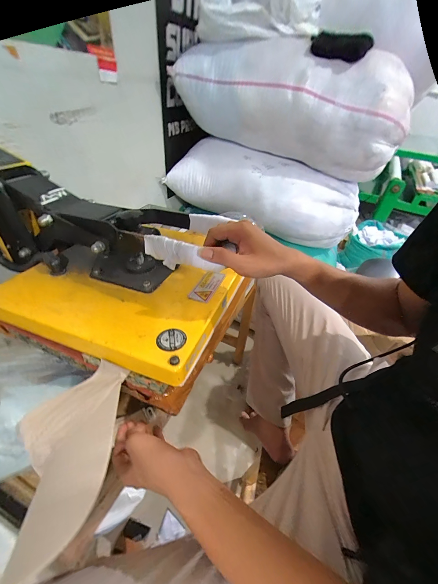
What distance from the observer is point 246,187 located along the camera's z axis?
113.5 centimetres

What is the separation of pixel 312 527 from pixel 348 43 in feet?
4.43

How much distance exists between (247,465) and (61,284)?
3.349 ft

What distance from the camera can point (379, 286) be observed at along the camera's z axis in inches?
15.34

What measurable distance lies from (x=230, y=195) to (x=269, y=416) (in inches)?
36.22

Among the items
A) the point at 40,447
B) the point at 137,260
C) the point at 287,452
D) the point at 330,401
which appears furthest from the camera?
the point at 287,452

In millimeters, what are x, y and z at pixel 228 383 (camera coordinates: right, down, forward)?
(54, 499, 1368)

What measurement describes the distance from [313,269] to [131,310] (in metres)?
0.29

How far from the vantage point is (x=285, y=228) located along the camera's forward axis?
44.65 inches

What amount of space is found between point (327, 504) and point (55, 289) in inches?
20.70

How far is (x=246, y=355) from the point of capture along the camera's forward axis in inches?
56.32

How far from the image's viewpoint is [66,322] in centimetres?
37.9

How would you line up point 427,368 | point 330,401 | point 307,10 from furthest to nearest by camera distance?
point 307,10, point 330,401, point 427,368

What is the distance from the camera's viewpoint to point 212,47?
975 millimetres

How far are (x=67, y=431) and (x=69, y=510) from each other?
88 mm

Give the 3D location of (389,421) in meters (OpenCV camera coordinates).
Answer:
(0.240, 0.183, 0.352)

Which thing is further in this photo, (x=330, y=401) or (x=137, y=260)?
(x=137, y=260)

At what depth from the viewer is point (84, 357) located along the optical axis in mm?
380

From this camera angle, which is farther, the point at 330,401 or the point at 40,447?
the point at 330,401

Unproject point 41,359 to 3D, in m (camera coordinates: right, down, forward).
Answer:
(-0.360, 0.138, 0.507)

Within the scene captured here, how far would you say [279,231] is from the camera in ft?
3.73

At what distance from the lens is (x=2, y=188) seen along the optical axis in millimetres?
465
